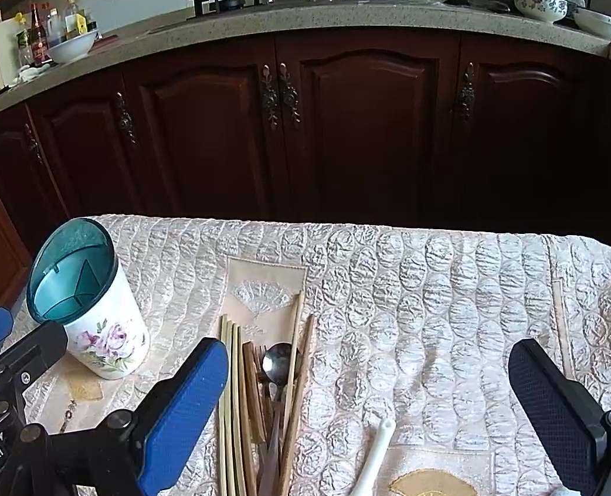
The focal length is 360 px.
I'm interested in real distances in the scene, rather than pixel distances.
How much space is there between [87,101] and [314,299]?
853 mm

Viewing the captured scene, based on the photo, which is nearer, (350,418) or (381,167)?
(350,418)

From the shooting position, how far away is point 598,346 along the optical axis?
10.82 inches

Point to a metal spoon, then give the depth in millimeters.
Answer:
(276, 364), 348 millimeters

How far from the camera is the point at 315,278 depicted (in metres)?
0.406

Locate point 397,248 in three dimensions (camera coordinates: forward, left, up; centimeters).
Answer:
(39.4, -10.3, -0.1)

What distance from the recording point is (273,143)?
2.780ft

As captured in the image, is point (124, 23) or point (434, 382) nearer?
point (434, 382)

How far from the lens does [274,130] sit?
0.823 metres

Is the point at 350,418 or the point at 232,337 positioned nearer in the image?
the point at 350,418

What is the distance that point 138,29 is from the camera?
3.650ft

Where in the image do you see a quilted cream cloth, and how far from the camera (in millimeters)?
(447, 297), 365 millimeters

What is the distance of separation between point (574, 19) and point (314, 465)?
120.7 cm

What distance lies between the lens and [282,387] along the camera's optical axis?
337mm

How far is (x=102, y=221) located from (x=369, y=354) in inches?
17.37

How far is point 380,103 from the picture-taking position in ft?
2.469

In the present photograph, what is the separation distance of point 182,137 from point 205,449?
759mm

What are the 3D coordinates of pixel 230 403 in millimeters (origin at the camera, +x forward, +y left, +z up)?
(325, 77, -150)

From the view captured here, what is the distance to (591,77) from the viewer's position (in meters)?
0.599
